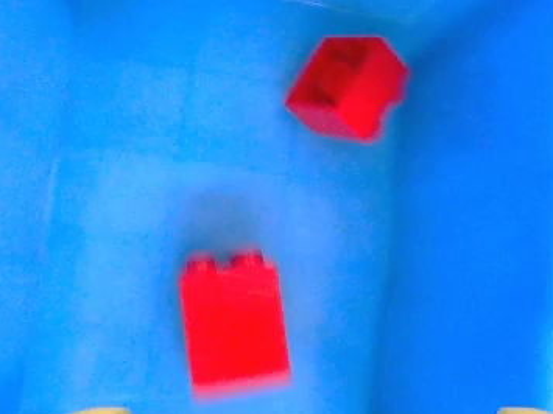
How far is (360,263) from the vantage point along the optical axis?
23.4 centimetres

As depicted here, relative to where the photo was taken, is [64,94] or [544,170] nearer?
[544,170]

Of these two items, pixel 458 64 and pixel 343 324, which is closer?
pixel 458 64

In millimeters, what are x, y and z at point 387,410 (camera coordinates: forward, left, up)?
(217, -40, -73)

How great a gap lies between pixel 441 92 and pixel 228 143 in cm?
7.9

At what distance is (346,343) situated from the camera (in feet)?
0.76

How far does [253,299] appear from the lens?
0.20 metres

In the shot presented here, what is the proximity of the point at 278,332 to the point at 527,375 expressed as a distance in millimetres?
80

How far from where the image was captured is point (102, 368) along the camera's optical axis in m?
0.22

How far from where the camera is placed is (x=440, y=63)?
0.703 ft

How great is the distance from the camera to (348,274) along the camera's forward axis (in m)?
0.23

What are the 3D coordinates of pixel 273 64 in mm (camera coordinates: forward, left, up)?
(233, 1, 54)

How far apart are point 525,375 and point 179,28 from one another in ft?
0.55

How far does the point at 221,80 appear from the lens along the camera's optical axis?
0.23m

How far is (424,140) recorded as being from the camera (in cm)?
21.6

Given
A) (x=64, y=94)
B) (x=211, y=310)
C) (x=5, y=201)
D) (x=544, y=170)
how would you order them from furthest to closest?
(x=64, y=94)
(x=211, y=310)
(x=5, y=201)
(x=544, y=170)

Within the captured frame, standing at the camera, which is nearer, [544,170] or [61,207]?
[544,170]

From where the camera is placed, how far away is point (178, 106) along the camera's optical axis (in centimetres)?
22.7

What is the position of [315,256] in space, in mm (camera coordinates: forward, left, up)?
(231, -15, -19)

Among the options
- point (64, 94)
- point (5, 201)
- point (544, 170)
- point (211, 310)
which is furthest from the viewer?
point (64, 94)

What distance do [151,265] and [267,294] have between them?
0.05 metres

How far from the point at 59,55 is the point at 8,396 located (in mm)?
110

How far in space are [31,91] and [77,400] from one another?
10.7 cm
